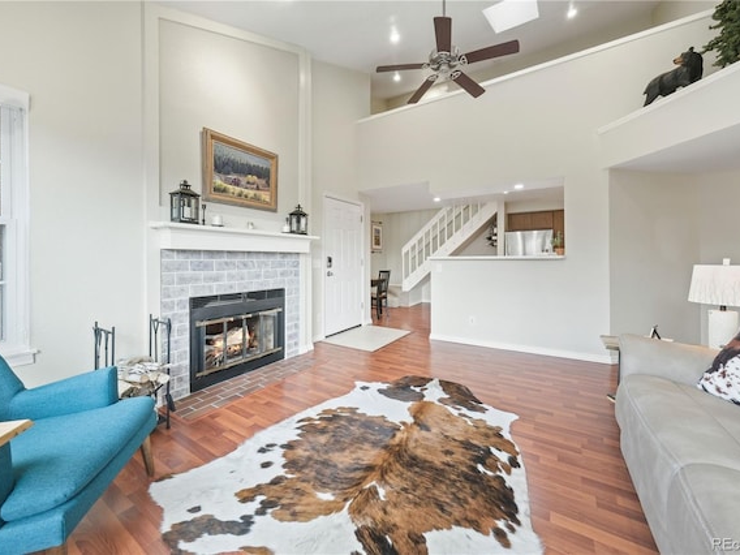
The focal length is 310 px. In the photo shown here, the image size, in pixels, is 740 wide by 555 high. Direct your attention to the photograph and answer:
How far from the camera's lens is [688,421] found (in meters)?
1.28

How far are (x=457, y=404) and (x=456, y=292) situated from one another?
7.30 ft

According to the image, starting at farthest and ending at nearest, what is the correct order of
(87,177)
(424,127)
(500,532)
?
(424,127)
(87,177)
(500,532)

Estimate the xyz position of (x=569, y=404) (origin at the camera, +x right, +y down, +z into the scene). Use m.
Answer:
(1.68, 1.06, 2.52)

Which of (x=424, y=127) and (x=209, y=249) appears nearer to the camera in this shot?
(x=209, y=249)

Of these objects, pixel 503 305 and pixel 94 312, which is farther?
pixel 503 305

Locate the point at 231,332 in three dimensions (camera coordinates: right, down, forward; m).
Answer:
(-1.48, 0.59, 3.33)

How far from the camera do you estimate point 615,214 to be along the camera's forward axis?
338cm

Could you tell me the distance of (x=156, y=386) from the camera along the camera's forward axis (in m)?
2.21

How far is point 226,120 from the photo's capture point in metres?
3.33

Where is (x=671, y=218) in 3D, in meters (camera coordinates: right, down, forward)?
(3.53, -0.69, 3.48)

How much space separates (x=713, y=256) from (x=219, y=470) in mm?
5327

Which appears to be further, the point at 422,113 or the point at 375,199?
the point at 375,199

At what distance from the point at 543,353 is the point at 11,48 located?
17.9ft

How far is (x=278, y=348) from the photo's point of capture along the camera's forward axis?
3.77 metres

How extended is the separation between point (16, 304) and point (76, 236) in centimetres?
56

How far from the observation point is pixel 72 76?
7.60 feet

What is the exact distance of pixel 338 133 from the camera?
192 inches

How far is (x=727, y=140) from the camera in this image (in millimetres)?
2435

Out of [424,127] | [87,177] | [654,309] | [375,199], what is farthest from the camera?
[375,199]

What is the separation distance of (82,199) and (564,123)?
15.9 feet

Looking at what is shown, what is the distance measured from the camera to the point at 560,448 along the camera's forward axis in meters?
1.94

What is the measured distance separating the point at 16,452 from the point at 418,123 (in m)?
5.00
